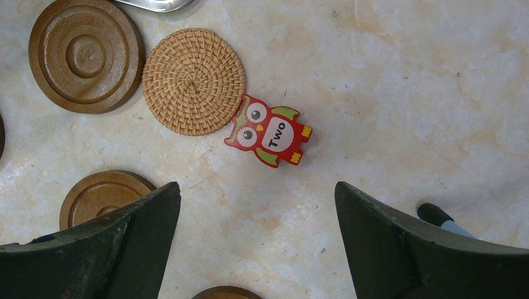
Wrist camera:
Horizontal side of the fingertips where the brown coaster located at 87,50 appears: left
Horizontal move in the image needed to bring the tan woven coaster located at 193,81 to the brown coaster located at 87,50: left.
